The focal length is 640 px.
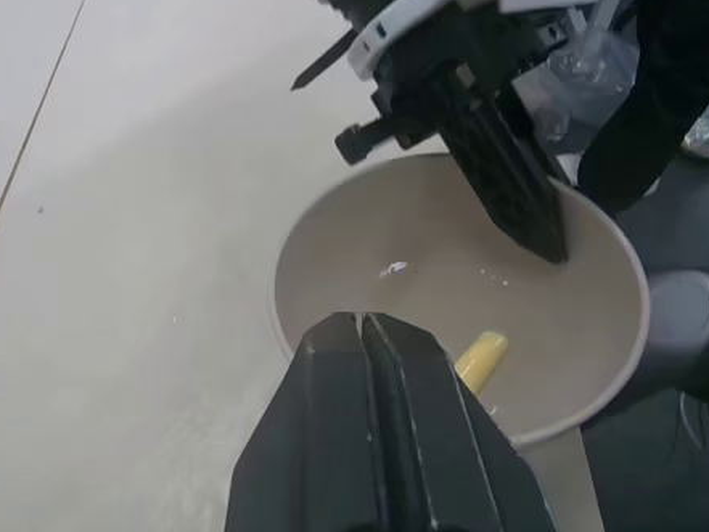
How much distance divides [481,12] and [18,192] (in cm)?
32.5

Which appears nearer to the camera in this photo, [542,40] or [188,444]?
[542,40]

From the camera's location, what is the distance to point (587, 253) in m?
0.23

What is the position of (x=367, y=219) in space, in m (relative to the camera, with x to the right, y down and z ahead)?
(0.005, -0.018, 0.246)

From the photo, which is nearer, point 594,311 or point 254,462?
point 254,462

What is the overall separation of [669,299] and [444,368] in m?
0.43

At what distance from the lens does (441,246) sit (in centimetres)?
25.3

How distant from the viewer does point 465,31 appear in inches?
8.17

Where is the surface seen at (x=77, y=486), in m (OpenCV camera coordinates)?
(-0.127, 0.101, 0.279)

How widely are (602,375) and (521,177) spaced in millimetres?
75

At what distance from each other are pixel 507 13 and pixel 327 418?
169 millimetres

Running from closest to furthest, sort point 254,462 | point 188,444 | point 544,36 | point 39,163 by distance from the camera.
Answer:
1. point 254,462
2. point 544,36
3. point 188,444
4. point 39,163

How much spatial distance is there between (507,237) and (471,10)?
8.6 cm

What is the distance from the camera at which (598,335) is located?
0.22m

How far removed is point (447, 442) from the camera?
0.06 m

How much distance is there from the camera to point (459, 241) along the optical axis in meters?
0.25

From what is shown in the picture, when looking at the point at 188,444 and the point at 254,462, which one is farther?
the point at 188,444

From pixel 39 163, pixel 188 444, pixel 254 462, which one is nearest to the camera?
pixel 254 462

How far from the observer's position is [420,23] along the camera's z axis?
0.21m

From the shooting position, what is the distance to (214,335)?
33.3 cm

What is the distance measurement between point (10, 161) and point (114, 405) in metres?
0.21

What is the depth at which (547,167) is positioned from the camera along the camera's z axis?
0.793 feet

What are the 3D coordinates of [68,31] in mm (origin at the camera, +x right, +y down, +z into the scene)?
(-241, -198, 523)
